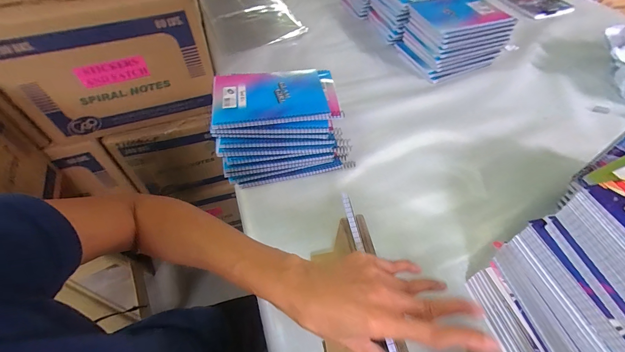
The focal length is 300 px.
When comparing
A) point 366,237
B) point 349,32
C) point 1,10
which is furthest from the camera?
point 349,32

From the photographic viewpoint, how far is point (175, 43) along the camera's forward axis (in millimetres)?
632

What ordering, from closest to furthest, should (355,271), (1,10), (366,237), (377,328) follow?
(377,328) → (355,271) → (366,237) → (1,10)

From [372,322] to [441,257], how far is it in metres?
0.270

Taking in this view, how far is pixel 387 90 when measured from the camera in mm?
747

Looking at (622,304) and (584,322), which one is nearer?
(622,304)

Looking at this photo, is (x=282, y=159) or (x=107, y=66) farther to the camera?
(x=107, y=66)

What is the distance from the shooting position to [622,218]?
24.8 cm

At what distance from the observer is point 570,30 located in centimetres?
92.1

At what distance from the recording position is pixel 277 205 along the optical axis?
522 millimetres

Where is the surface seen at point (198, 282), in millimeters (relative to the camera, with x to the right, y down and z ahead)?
(-491, 458, 1268)

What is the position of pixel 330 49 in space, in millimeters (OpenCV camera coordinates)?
(51, -371, 868)

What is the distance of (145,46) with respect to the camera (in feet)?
2.015

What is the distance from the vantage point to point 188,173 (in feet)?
3.083

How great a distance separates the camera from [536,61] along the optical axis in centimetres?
80.7

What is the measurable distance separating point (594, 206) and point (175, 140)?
851mm

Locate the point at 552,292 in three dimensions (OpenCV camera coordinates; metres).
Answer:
(0.248, 0.121, 0.313)

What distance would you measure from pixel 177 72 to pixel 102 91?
6.70 inches

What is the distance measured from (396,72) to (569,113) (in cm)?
40.3

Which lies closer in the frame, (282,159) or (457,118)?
(282,159)

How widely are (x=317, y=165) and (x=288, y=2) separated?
0.866 m

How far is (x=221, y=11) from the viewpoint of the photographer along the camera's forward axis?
981 millimetres

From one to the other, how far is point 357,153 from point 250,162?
21.3 centimetres
